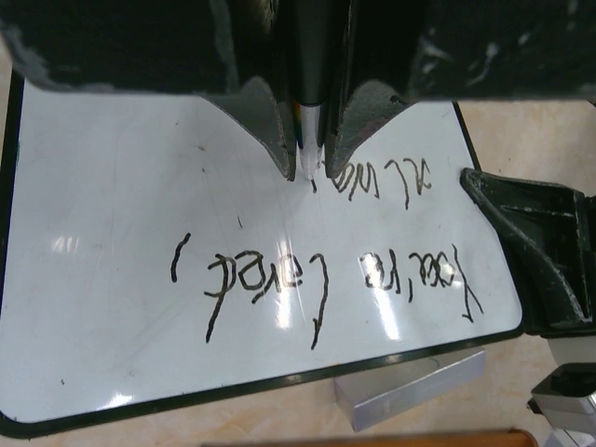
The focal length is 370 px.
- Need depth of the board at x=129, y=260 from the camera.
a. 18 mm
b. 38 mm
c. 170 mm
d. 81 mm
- c
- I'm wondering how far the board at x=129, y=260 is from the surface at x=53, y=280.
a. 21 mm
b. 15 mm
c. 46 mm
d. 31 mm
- d
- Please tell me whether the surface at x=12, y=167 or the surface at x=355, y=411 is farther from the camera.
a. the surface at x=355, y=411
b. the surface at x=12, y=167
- a
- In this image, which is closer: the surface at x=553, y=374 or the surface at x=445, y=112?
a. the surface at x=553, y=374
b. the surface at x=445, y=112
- a
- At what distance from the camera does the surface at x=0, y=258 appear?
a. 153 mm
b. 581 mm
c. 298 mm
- a
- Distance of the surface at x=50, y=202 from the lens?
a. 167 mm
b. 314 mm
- a
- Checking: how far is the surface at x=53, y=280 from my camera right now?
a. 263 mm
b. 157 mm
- b
